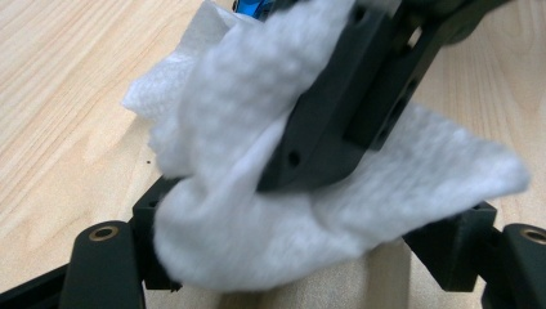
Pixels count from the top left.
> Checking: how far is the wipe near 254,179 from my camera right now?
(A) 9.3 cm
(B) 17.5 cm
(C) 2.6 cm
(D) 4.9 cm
(D) 4.9 cm
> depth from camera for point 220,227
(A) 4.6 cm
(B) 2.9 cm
(A) 4.6 cm
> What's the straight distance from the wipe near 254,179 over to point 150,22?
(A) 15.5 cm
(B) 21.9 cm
(A) 15.5 cm
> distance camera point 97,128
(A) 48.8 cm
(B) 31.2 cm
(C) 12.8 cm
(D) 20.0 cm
(C) 12.8 cm
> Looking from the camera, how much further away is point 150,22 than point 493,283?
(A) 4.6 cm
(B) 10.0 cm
(B) 10.0 cm
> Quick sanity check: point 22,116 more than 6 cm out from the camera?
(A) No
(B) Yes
(B) Yes
